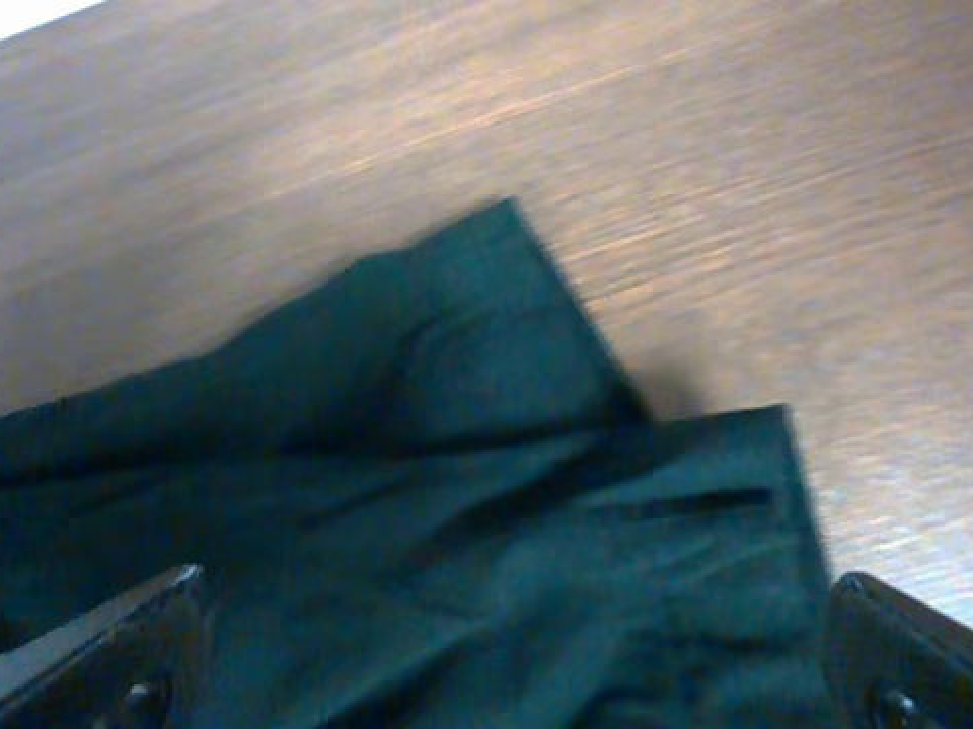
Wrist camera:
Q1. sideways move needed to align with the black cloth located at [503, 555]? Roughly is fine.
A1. left 6 millimeters

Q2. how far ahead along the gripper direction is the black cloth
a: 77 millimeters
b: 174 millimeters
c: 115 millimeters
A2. c: 115 millimeters

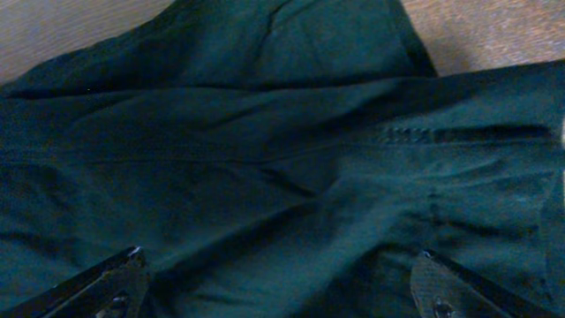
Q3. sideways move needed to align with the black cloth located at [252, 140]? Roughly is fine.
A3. left 18 millimeters

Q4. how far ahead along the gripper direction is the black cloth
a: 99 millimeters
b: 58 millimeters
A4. a: 99 millimeters

